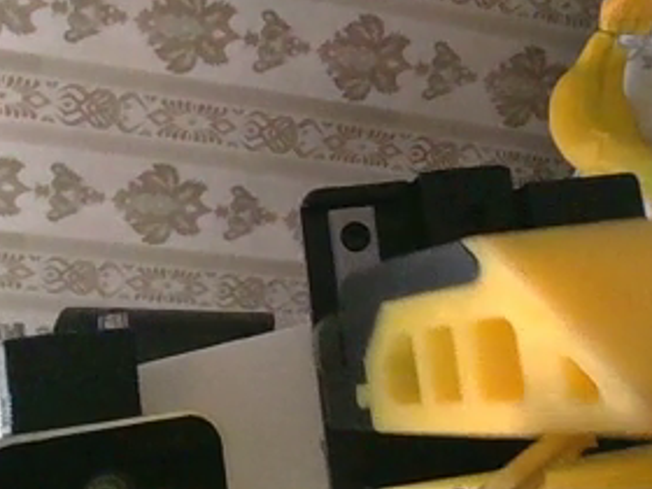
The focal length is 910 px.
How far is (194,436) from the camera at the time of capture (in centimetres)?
16.1

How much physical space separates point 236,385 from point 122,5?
1.771 feet

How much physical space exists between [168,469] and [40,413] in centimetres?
2.3

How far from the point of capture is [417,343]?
135 mm

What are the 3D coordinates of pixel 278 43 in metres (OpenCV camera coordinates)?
(-0.035, -0.151, 0.682)

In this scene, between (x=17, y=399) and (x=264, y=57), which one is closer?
(x=17, y=399)

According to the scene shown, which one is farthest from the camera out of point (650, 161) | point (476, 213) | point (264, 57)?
point (264, 57)

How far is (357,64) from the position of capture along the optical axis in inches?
27.46

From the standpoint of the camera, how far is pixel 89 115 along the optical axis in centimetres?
68.9

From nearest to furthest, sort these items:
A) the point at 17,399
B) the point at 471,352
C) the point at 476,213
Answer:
the point at 471,352, the point at 17,399, the point at 476,213

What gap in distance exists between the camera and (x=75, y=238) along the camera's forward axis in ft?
2.396

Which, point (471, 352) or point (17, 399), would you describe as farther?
point (17, 399)

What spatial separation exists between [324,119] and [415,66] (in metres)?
0.082

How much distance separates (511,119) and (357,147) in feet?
0.423

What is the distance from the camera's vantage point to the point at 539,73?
72.1 cm

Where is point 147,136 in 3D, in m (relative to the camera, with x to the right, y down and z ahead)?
(-0.134, -0.083, 0.702)

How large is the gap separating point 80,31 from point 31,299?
223 millimetres

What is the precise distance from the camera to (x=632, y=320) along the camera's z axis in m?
0.102

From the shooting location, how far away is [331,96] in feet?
2.315

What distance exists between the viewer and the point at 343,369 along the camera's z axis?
0.524 ft

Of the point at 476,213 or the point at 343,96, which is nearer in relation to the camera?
the point at 476,213

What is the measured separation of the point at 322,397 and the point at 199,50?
0.540 meters

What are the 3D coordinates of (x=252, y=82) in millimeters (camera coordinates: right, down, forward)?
(-55, -123, 693)
